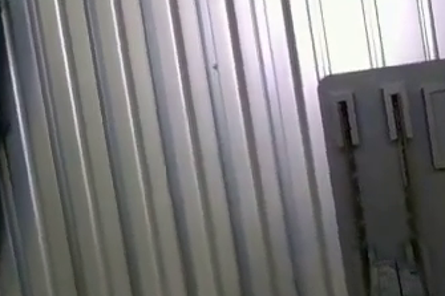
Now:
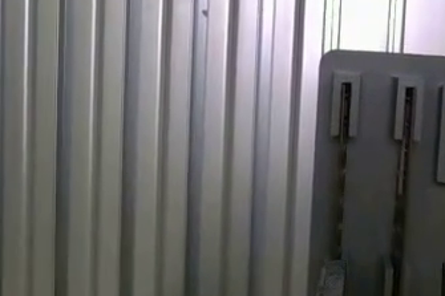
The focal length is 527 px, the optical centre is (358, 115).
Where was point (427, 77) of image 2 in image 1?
[408, 83]
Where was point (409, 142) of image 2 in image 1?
[404, 140]
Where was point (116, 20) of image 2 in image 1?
[144, 88]
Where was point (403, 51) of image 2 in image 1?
[385, 64]
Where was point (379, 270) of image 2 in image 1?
[402, 252]
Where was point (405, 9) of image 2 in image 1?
[380, 30]
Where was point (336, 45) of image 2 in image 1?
[329, 71]
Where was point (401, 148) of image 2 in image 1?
[399, 145]
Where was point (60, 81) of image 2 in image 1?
[108, 147]
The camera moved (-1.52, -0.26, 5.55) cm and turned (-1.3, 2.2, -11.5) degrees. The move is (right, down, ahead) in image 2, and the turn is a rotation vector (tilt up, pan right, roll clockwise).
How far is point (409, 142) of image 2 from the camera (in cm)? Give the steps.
Match in image 1: (404, 140)
Lens distortion: small
With the camera's turn undone = (404, 140) rotated by (1.3, -2.2, 11.5) degrees = (379, 135)
Shift in x = 379 - 409 = -30 px
Pixels from centre = 379 - 358 = 21 px
Depth = (focal length * move right - pixels from centre * move ahead) / shift = (527 * (-1.52) - 21 * 5.55) / (-30) = (-801.04 - 116.55) / (-30) = -917.59 / (-30) = 30.6 cm
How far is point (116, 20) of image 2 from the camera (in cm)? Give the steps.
Match in image 1: (144, 88)
Lens distortion: small
With the camera's turn undone = (144, 88) rotated by (1.3, -2.2, 11.5) degrees = (131, 31)
Shift in x = 131 - 116 = 15 px
Pixels from centre = 131 - 358 = -227 px
Depth = (focal length * move right - pixels from centre * move ahead) / shift = (527 * (-1.52) - (-227) * 5.55) / 15 = (-801.04 - (-1259.85)) / 15 = 458.81 / 15 = 30.6 cm
